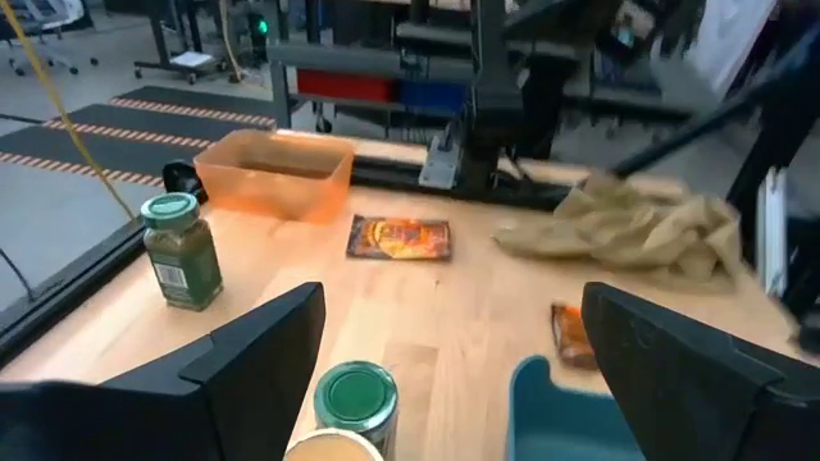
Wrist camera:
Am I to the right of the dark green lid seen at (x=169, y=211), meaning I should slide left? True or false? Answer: True.
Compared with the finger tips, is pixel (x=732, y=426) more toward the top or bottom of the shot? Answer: Bottom.
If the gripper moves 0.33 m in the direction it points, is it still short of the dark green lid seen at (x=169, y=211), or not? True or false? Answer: False.
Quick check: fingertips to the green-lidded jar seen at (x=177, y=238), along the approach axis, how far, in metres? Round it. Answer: 0.24 m.
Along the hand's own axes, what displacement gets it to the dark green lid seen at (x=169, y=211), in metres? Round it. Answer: Left: 0.22 m, then down: 0.05 m, then forward: 0.24 m.
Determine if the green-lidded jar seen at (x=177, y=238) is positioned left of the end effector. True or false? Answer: True.
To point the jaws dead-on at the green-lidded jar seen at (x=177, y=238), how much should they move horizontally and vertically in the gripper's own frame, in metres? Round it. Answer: Left: 0.22 m, then down: 0.07 m.
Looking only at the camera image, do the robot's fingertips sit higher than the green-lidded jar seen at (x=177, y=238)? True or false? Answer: False.
